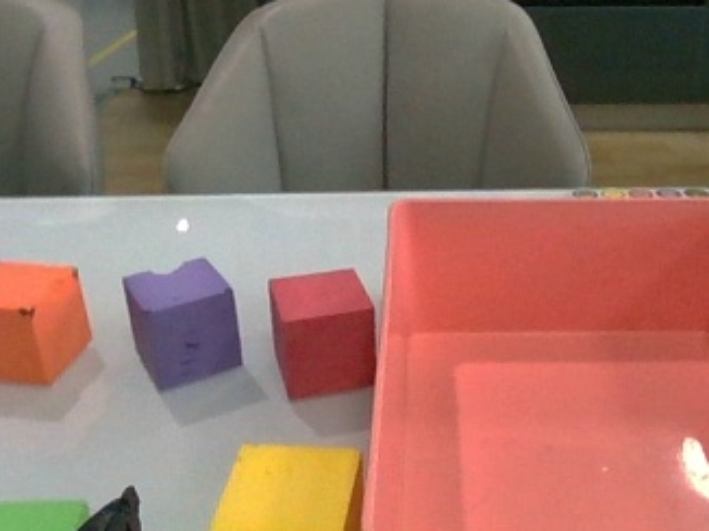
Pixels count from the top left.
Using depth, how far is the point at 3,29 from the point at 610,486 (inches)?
35.3 inches
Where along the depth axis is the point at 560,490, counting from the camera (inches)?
19.0 inches
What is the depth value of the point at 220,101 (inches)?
39.8 inches
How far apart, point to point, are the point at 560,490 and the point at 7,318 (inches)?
14.5 inches
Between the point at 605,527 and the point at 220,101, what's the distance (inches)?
27.8 inches
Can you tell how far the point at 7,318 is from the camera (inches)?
22.7 inches
